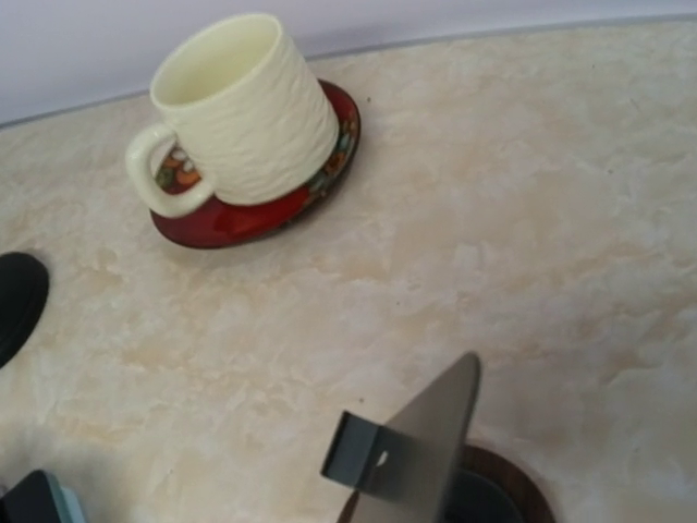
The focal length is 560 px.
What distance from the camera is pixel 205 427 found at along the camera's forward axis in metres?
0.283

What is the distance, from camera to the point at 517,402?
0.237m

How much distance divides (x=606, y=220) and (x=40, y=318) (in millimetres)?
384

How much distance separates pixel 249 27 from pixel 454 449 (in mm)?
310

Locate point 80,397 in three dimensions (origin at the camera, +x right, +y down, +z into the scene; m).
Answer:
(-0.166, 0.085, 0.325)

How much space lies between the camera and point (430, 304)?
281 millimetres

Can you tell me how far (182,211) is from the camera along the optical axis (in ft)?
1.144

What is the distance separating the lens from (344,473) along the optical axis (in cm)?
18.3

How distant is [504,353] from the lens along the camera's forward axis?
0.828 ft

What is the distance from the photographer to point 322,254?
32.5 cm

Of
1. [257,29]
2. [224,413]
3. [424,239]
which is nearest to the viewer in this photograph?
[224,413]

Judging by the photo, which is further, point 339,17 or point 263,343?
point 339,17

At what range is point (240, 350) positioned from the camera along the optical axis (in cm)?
30.5

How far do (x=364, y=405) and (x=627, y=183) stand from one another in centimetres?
18.4

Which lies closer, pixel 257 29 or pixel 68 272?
pixel 257 29

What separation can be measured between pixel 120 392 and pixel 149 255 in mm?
104

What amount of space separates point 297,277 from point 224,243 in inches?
1.96

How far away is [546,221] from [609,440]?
12.1 cm

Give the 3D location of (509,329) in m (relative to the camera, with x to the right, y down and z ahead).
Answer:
(0.079, 0.032, 0.258)

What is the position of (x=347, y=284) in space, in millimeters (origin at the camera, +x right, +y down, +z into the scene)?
(3, 13, 306)

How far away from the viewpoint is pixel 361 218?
0.332 metres

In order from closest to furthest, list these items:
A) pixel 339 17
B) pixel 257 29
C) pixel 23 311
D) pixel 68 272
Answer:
1. pixel 257 29
2. pixel 23 311
3. pixel 68 272
4. pixel 339 17

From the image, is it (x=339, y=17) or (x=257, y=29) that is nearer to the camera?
(x=257, y=29)
